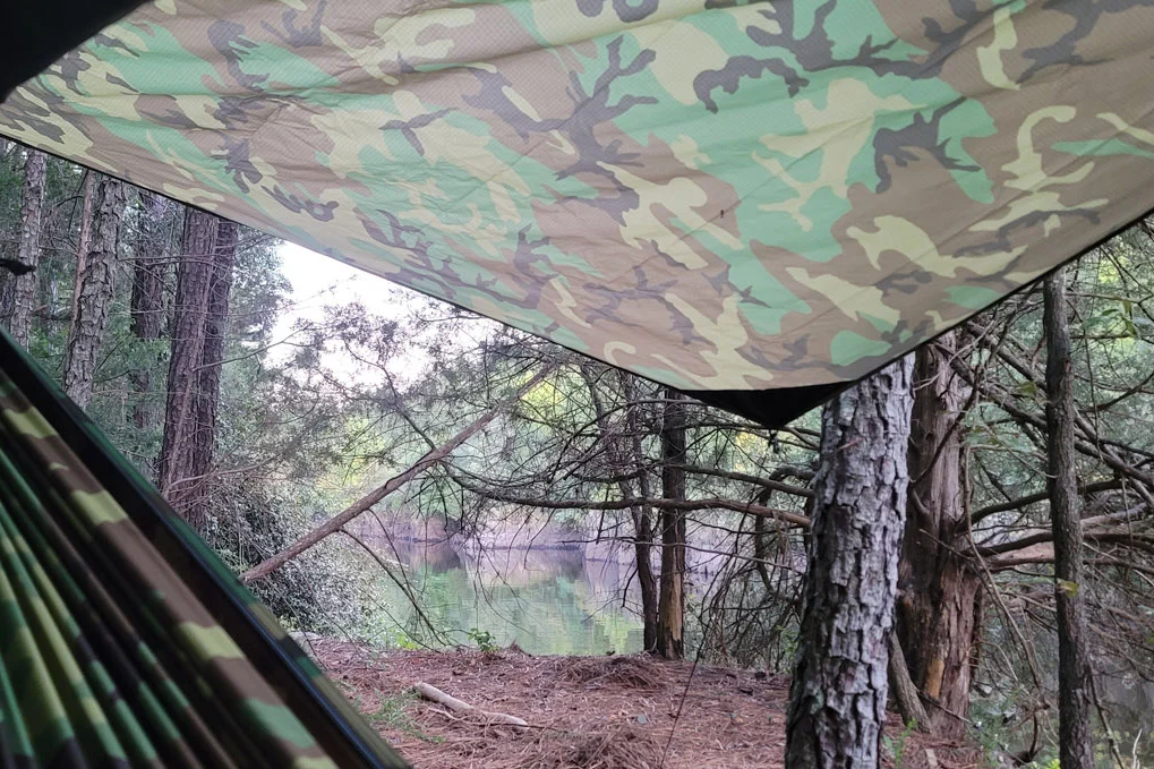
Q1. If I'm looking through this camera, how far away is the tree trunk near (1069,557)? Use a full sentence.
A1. The tree trunk near (1069,557) has a depth from the camera of 3.70 metres.

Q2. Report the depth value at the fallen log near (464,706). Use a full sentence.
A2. The fallen log near (464,706) has a depth from the camera of 4.74 metres.

